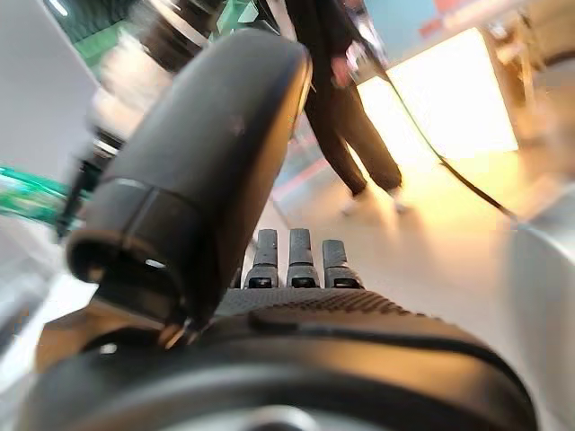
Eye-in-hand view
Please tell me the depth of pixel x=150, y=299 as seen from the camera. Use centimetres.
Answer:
4.7
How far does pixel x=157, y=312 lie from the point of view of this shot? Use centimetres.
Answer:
4.7
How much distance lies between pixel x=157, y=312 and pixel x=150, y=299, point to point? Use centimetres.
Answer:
0.3
